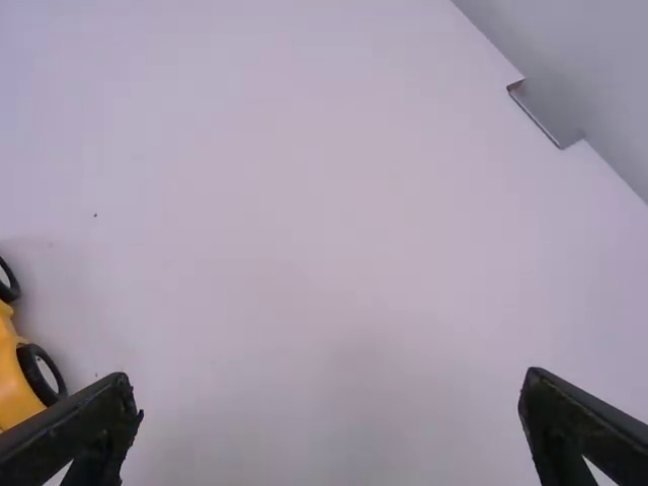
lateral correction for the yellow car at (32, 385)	left
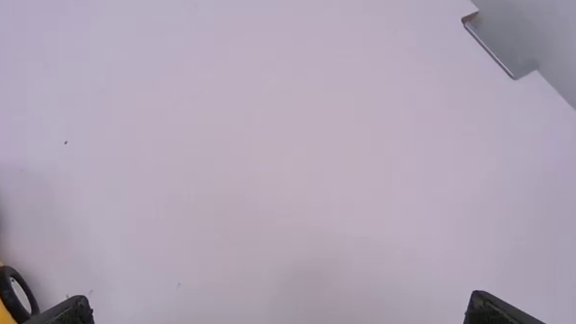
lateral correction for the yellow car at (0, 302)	left
